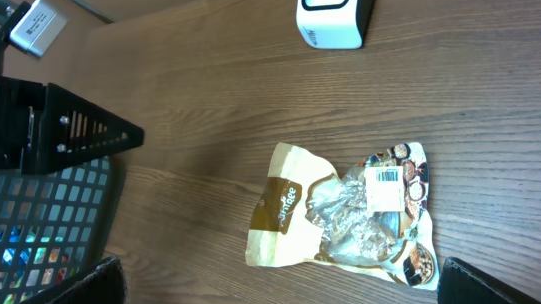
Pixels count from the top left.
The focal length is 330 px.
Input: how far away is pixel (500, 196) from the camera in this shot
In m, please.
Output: 0.320 m
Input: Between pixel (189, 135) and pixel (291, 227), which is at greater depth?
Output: Pixel (189, 135)
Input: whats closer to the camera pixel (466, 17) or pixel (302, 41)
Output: Pixel (466, 17)
